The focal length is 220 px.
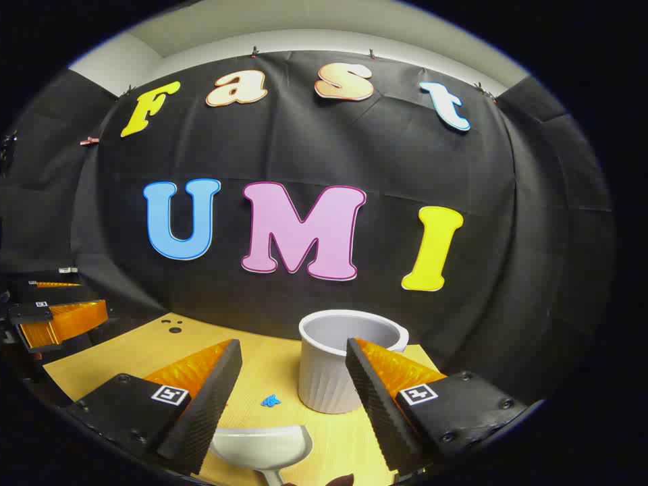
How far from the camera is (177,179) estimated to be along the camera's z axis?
1.937 ft

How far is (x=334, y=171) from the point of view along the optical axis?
0.585 metres

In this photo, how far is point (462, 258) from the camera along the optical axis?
24.51 inches

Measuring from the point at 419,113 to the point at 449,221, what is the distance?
0.421 m

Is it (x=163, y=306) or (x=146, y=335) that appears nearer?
(x=146, y=335)

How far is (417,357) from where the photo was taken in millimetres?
616

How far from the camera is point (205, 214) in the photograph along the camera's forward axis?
601mm

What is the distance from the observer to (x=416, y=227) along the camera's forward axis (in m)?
0.615

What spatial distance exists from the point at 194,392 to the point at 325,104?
0.771 meters

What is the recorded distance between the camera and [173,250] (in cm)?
62.1

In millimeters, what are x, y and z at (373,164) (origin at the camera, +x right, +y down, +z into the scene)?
(152, -259, 585)

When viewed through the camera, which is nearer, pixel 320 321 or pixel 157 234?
pixel 320 321

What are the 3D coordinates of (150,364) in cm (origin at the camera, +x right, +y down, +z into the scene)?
(-45.8, 38.3, 35.1)

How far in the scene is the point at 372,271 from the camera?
0.637 metres

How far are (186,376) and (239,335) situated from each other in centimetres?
69.7

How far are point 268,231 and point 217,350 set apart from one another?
1.715ft

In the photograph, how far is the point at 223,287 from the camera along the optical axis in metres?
0.654

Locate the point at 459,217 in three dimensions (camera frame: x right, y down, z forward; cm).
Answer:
(44.9, -9.7, 60.4)

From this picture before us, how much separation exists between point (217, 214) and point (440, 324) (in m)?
0.887

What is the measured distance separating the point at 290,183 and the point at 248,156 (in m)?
0.171
